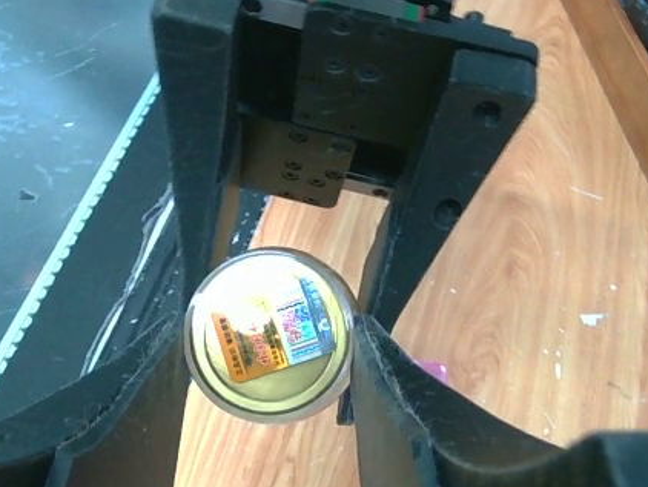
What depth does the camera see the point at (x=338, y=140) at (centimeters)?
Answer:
The depth is 19.5 centimeters.
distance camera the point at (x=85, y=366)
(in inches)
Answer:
Maybe 14.4 inches.
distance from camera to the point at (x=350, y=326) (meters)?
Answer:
Maybe 0.138 meters.
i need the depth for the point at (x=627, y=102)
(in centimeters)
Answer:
It's roughly 43.9 centimeters from the lens.
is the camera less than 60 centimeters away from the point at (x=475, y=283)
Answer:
yes
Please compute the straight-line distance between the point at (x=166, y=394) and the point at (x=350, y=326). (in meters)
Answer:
Just about 0.045 meters.
